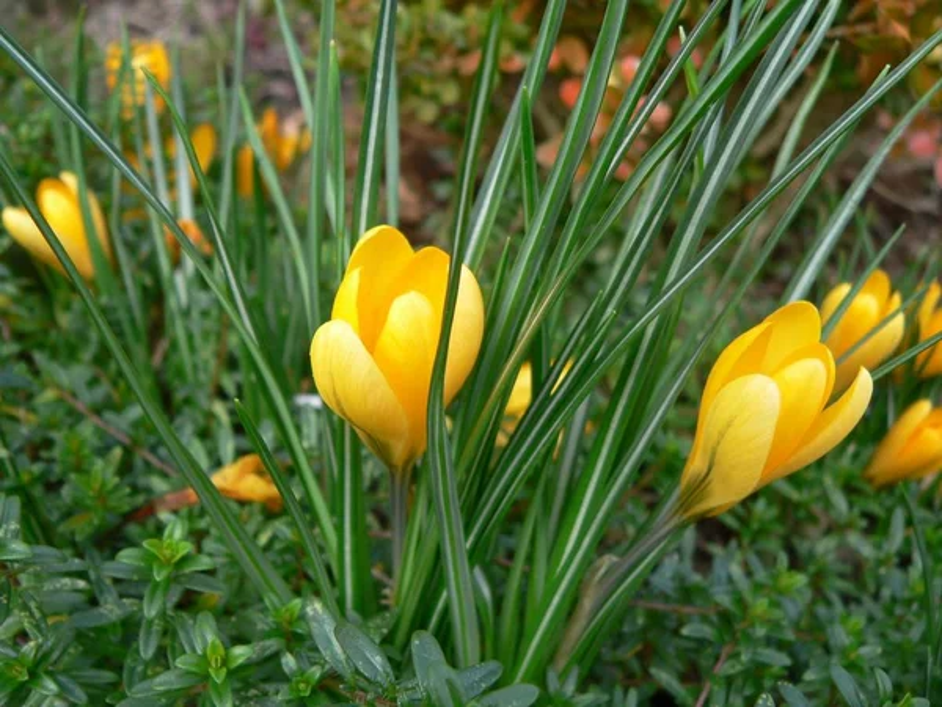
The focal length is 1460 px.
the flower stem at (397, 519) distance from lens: 28.3 cm
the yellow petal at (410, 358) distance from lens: 24.6 cm
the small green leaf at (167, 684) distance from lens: 25.9 cm
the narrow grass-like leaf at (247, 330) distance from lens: 27.5 cm
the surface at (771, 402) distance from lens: 24.1 cm
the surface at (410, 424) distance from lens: 25.5 cm
